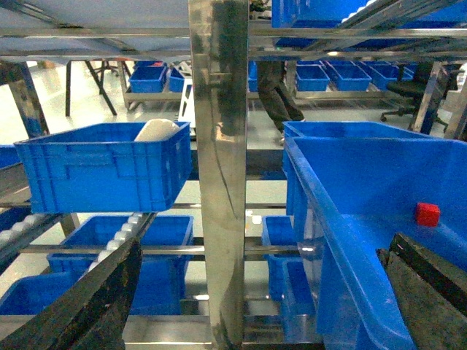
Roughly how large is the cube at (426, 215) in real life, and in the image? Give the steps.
Actual size ≈ 4.6 cm
Opposite edges: (425, 226), (429, 203)
Apparent size = √((429 - 425)² + (226 - 203)²) = 23 px
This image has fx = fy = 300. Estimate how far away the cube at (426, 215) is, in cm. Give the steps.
Distance = focal length · actual size / apparent size = 300 · 4.6 / 23 = 60.0 cm
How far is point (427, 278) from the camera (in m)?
0.083
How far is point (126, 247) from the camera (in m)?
0.090
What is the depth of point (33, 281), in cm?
82.0
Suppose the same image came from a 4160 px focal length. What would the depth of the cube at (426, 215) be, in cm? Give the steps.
Distance = focal length · actual size / apparent size = 4160 · 4.6 / 23 = 832.0 cm
